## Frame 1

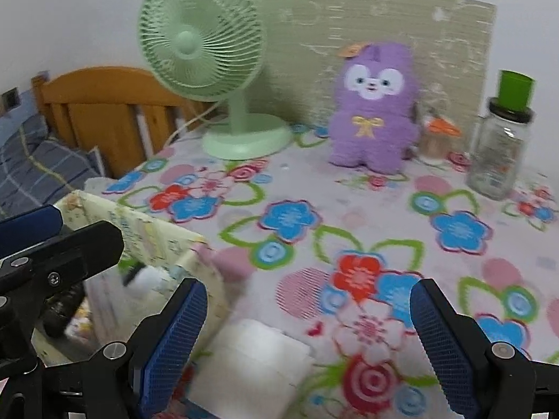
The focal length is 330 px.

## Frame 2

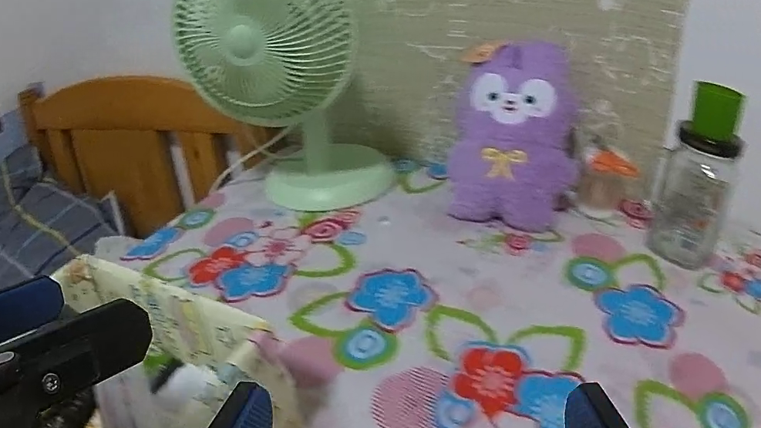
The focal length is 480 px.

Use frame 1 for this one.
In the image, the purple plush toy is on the right.
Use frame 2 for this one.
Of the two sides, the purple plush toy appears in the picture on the right.
